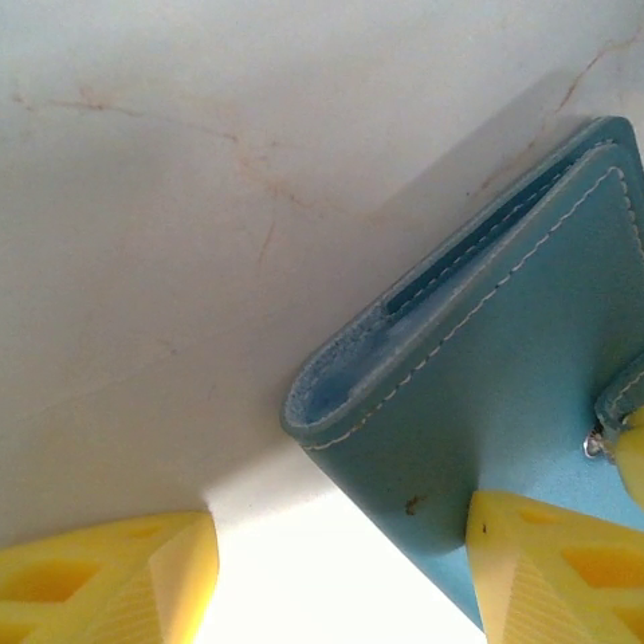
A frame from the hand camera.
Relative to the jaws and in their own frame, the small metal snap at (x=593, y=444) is 5.1 cm to the right, 0.6 cm up and 1.2 cm forward.
